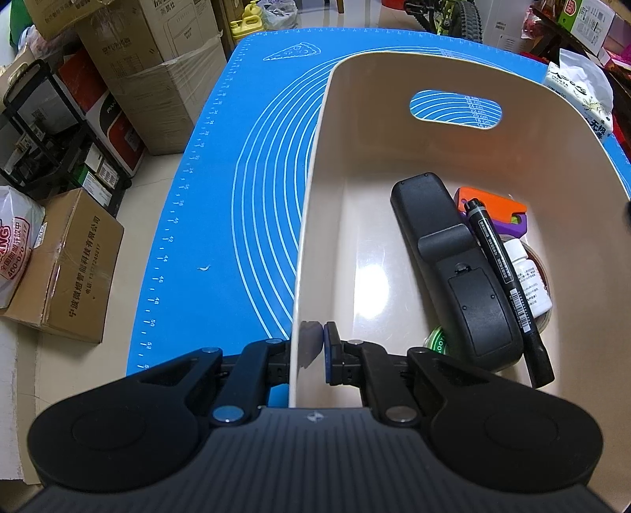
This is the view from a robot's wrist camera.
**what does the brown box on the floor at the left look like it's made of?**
cardboard

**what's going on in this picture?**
a black gripper is held over a pale plastic bin with a few small items in it, on a blue mat in a cluttered room.

**Which has the larger distance to the camera, the point at (422,274) or the black marker at (508,292)? Reply in plain English.**
The farther one is the point at (422,274).

**Compute the norm of the vector from the point at (256,90) to the black marker at (508,292). Reply in plain English.**
The distance is about 35.7cm.

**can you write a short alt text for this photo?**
gripper view of a bin of small items on a blue surface.

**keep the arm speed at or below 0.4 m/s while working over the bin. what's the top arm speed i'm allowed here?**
the arm speed limit is 0.4 m/s.

